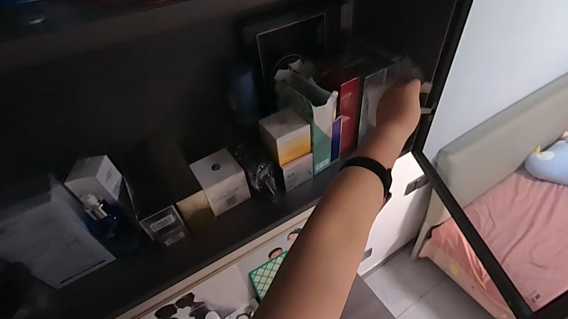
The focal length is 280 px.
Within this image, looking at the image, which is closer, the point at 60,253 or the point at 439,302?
the point at 60,253

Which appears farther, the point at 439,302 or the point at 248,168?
the point at 439,302

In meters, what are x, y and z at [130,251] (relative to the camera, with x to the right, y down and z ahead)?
(-0.259, 0.156, 0.473)

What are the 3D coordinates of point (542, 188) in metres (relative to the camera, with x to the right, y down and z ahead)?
(1.688, 0.189, 1.825)

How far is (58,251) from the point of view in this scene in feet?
1.420

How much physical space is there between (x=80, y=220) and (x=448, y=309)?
2.094 meters

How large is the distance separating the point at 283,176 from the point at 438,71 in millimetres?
329

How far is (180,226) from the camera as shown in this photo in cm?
46.5

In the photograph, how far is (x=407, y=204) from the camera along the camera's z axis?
69.61 inches

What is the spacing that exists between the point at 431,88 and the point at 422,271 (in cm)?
198.7

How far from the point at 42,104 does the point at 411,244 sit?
2174mm

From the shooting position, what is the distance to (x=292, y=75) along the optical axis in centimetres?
54.9

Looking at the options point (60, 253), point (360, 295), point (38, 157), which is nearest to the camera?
point (38, 157)

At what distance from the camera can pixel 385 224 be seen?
1785 mm

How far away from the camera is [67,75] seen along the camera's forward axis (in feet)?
1.528

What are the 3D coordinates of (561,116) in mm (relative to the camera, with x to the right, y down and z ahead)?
(1919, -296, 1935)

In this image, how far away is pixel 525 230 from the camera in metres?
1.610

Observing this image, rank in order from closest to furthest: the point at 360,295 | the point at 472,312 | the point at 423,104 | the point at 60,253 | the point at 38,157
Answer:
the point at 38,157 < the point at 60,253 < the point at 423,104 < the point at 360,295 < the point at 472,312

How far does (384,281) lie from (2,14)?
2.281m

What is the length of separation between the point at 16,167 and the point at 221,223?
312 millimetres

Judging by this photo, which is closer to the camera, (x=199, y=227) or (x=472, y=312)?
(x=199, y=227)

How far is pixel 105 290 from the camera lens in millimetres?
444

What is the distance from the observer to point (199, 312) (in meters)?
1.043
